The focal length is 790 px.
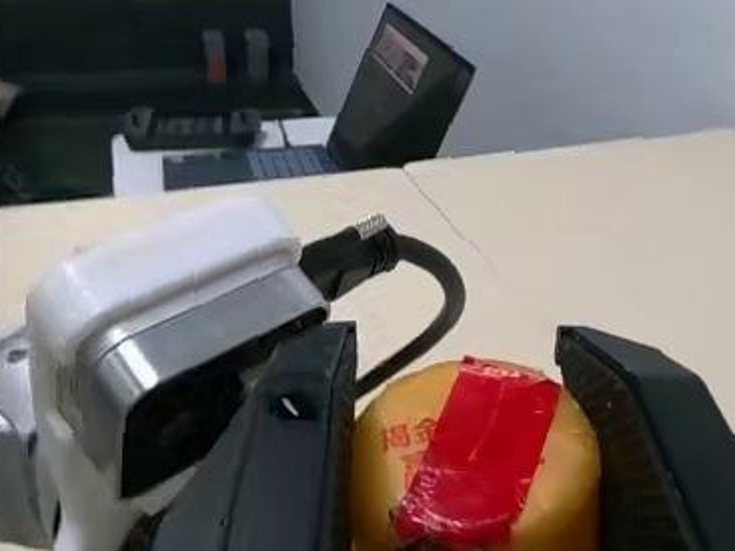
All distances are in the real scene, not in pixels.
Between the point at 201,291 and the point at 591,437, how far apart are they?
6.9cm

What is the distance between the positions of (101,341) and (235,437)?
54 millimetres

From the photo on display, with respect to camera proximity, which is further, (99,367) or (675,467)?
(99,367)

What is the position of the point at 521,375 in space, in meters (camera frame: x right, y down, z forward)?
(0.017, 0.011, 0.088)

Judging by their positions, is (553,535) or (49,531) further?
(49,531)

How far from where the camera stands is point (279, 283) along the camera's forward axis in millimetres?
133

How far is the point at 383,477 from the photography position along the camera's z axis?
81 millimetres

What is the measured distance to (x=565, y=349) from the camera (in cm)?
9.8

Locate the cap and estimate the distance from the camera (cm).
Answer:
(469,503), 7.6 cm

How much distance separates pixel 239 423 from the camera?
3.00 inches

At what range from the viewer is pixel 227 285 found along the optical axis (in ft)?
0.427

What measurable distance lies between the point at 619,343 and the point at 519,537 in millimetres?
27

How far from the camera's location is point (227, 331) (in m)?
0.126

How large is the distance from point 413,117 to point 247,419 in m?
0.839

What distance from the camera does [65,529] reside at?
0.533 ft

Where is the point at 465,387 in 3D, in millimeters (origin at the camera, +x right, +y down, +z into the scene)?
(11, 12, 88)

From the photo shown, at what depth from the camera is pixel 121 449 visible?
0.127 m

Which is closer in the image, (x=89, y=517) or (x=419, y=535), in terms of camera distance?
(x=419, y=535)
